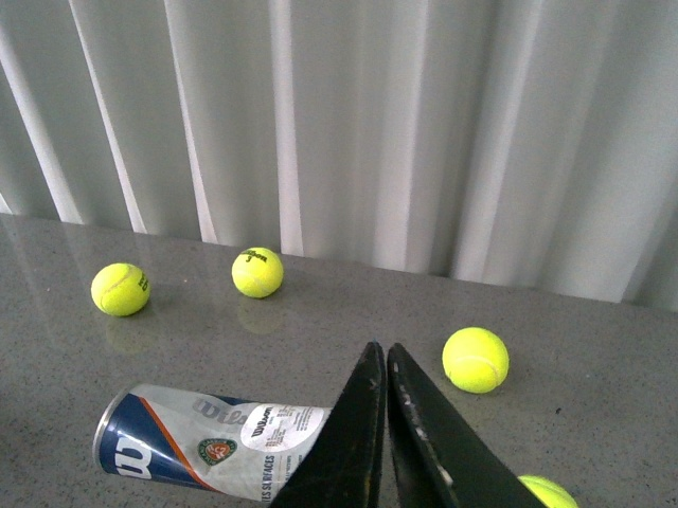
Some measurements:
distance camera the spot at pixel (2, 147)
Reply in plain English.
I'd say 0.730 m.

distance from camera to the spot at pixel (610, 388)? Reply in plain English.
That's 0.465 m.

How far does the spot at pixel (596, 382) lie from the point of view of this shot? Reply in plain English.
The depth is 0.474 m.

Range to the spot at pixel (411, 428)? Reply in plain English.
Around 0.074 m.

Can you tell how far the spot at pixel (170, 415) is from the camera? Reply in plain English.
Looks like 0.297 m.

